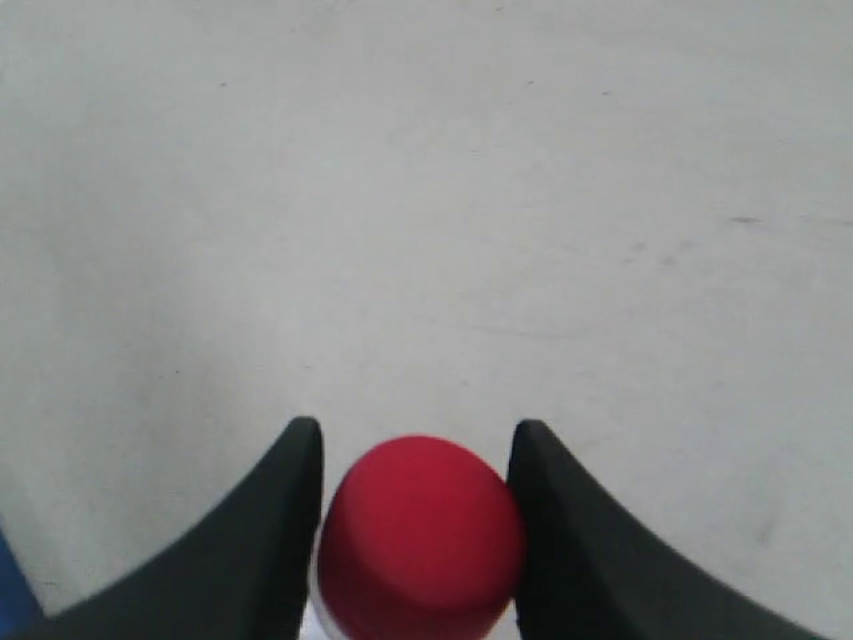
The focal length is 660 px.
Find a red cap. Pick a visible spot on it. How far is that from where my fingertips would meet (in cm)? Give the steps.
Where the fingertips would meet: at (421, 466), depth ≈ 12.0 cm
Red cap: at (420, 535), depth ≈ 9.4 cm
Ahead = object depth - fingertip depth = 9.4 - 12.0 = -2.6 cm
Right of the fingertips ≈ 0.0 cm
Down from the fingertips ≈ 0.3 cm
Straight-line distance = √(ahead² + right² + down²) = √((-2.6)² + 0.0² + 0.3²) = 2.6 cm
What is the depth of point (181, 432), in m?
0.361
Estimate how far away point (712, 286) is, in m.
0.239
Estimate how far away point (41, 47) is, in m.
0.654
